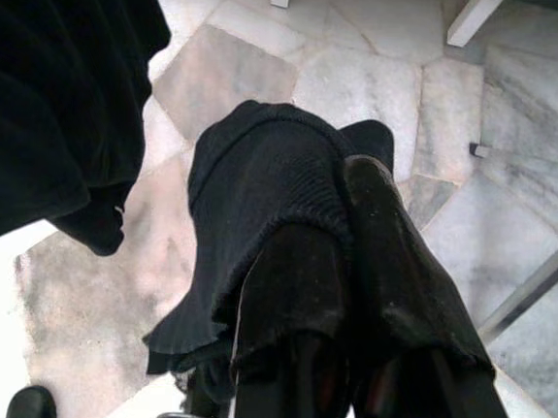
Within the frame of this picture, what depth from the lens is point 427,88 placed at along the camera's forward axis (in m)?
0.825

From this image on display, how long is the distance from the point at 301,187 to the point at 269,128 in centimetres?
5.5

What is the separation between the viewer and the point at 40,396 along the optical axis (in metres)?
0.599

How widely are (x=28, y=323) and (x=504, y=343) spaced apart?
809 mm

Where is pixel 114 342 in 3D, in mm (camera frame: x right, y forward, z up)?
(-269, 640, -219)

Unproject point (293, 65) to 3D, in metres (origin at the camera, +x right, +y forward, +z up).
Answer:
(0.030, 0.814, 0.298)

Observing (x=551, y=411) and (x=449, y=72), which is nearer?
(x=551, y=411)

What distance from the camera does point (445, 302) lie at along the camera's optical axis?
5.9cm

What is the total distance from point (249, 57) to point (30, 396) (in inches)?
28.14

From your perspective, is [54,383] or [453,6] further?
[453,6]

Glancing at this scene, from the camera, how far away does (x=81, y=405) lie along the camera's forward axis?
2.008 ft

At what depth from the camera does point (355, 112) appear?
2.610 ft

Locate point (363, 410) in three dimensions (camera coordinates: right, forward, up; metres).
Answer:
(0.014, 0.063, -0.032)

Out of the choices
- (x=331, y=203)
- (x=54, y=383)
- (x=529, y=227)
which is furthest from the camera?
(x=529, y=227)

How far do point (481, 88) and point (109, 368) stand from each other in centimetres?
89.5

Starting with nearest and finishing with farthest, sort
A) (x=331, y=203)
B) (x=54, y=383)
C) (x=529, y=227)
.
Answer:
(x=331, y=203) → (x=54, y=383) → (x=529, y=227)

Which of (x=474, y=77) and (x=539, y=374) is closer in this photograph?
(x=539, y=374)

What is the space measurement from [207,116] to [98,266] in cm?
34.1

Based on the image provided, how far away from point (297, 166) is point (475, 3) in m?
0.876

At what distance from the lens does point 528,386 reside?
0.673 m

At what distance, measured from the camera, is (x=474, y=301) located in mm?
710

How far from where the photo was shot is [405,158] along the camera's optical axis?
0.776 meters

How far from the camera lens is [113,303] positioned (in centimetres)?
65.6
